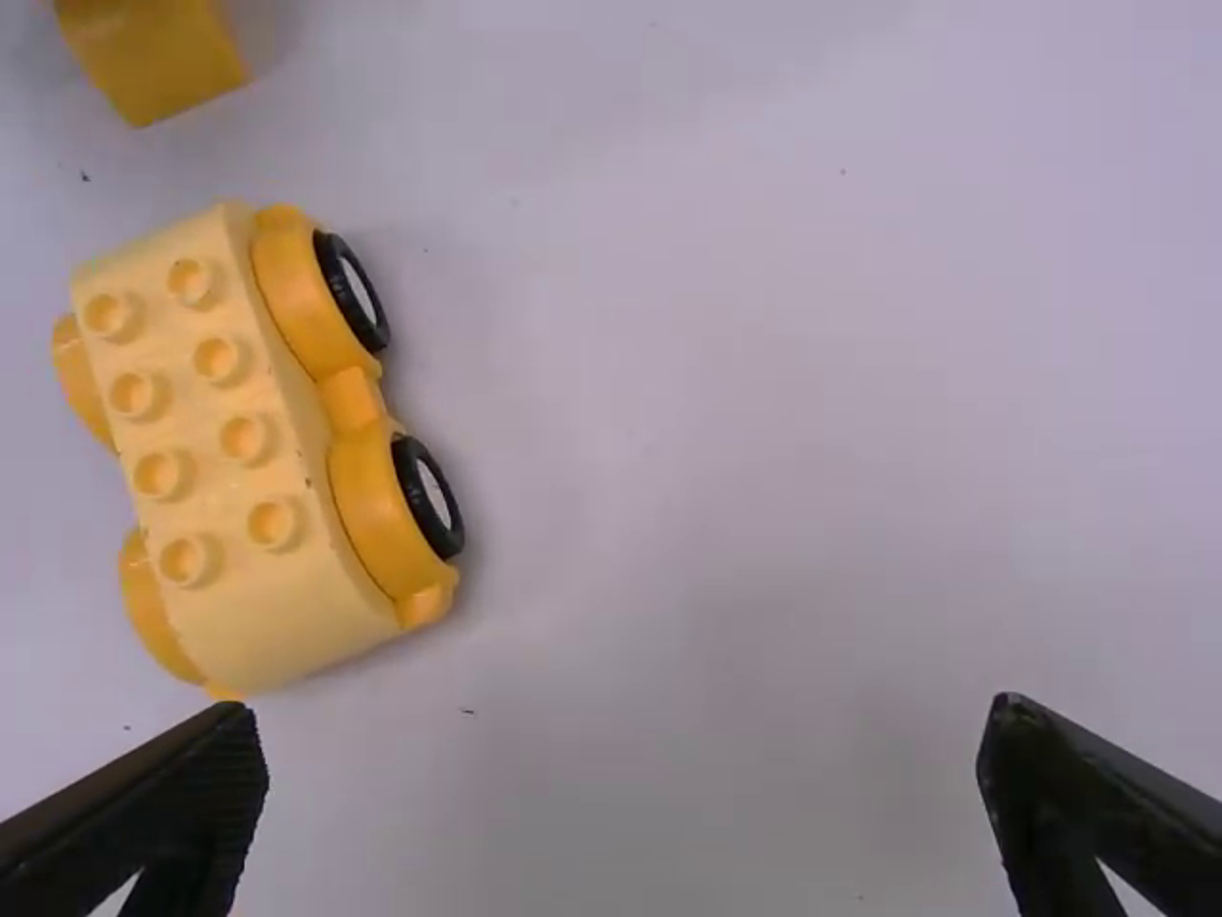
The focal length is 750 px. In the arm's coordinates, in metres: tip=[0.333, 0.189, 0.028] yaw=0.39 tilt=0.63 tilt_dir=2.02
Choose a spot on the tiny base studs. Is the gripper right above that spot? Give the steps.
Tiny base studs: pixel (247, 442)
Where the gripper would land: (632, 687)
Gap right in the picture ≈ -0.066 m
Gap up in the picture ≈ 0.045 m
Picture right, in the arm's axes = (cos(yaw), sin(yaw)) = (cos(0.39), sin(0.39)) = (0.925, 0.380)
Picture up, in the arm's axes = (-sin(yaw), cos(yaw)) = (-0.380, 0.925)
Move = gap right · picture right + gap up · picture up = -0.066 · (0.925, 0.380) + 0.045 · (-0.380, 0.925) = (-0.078, 0.017) m
Goal = tip + move = (0.333, 0.189) + (-0.078, 0.017) = (0.255, 0.206) m
Distance to move = √((-0.078)² + 0.017²) = 0.080 m
Lined up (within 0.02 m)? 0.080 ≥ 0.02, so no
